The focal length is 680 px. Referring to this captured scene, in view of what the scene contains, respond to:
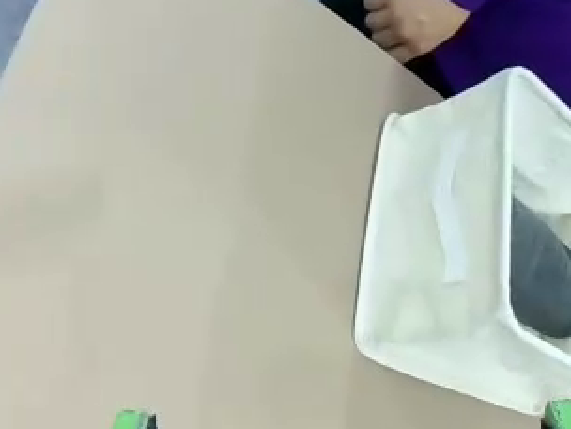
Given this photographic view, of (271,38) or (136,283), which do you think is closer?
(136,283)

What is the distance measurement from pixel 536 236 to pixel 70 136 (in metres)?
0.39

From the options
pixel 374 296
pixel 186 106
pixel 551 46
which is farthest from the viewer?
pixel 551 46

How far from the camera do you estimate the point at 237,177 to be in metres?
0.47

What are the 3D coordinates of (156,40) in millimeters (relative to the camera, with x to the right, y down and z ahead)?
(-89, -119, 453)

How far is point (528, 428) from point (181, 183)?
1.422 ft

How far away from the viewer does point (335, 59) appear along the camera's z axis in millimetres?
564

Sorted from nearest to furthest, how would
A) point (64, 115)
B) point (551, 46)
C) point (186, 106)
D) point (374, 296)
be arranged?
point (64, 115) → point (186, 106) → point (374, 296) → point (551, 46)

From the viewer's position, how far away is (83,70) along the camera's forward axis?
413mm

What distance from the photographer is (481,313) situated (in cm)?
43.2

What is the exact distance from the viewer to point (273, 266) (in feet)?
1.56

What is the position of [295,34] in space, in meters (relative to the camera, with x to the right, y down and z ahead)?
(0.007, -0.146, 0.541)

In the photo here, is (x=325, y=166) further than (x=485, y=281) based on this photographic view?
Yes

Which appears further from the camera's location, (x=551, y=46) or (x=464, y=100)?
(x=551, y=46)

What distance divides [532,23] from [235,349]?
41.6cm

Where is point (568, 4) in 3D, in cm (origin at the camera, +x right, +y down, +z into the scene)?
(25.6, -19.4, 56.8)

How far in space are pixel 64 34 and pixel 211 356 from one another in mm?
225

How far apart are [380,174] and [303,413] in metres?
0.21

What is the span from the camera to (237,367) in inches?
17.27

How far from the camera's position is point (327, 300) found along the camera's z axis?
500mm

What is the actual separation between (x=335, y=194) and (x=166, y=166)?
14.9 centimetres

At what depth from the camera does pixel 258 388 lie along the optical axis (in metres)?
0.45

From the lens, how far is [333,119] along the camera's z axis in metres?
0.55
